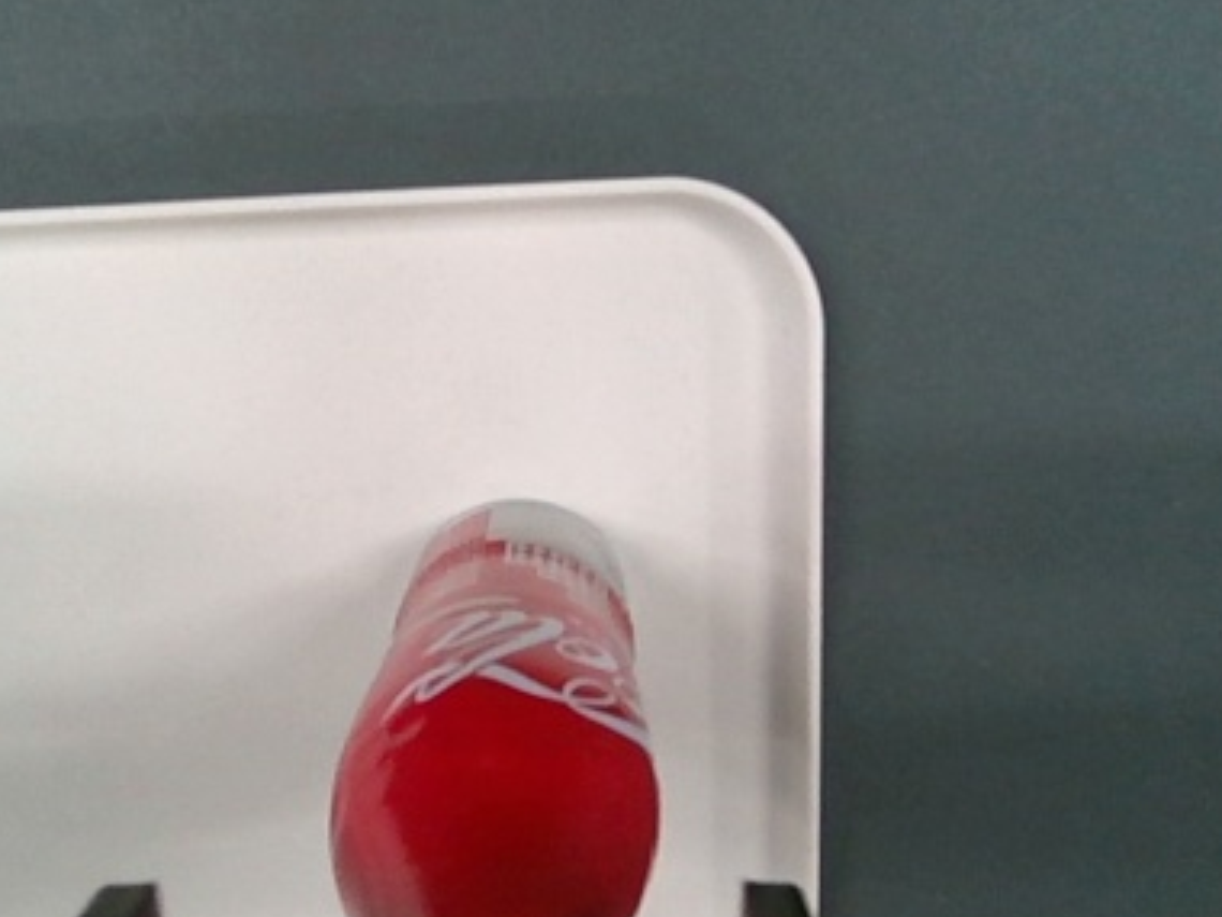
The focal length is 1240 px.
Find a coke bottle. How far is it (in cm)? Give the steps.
Position in the image: (496, 860)
Opposite edges: (339, 885), (641, 896)
Size in pixels = sqrt((641 - 339)^2 + (896 - 885)^2) = 302 px
Physical size ≈ 3.7 cm
Depth = focal length * physical size / size in pixels = 1240 * 3.7 / 302 = 15.2 cm
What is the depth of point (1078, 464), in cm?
28.7
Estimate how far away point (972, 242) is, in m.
0.277
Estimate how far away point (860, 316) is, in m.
0.280
